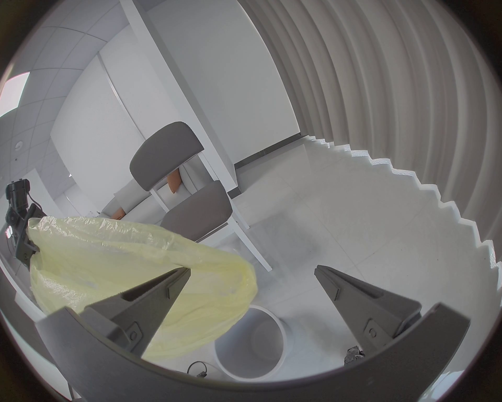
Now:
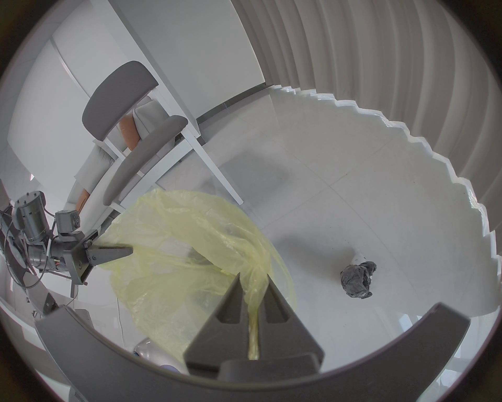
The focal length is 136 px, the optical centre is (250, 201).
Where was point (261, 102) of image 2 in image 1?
[296, 156]
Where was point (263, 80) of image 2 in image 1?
[299, 130]
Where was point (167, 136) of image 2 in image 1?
[213, 224]
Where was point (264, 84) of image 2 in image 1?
[299, 134]
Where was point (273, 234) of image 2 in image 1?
[295, 307]
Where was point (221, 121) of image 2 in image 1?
[258, 171]
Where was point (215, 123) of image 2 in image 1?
[251, 173]
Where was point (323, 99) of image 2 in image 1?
[357, 155]
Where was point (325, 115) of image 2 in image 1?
[359, 178]
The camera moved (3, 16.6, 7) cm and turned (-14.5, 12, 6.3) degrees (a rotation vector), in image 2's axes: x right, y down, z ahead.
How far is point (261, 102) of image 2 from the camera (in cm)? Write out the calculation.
Same point in image 1: (296, 156)
Lens distortion: too large to triangulate
Estimated depth ≈ 132.8 cm
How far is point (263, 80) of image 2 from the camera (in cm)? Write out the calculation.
Same point in image 1: (299, 130)
Lens distortion: too large to triangulate
Estimated depth ≈ 154.9 cm
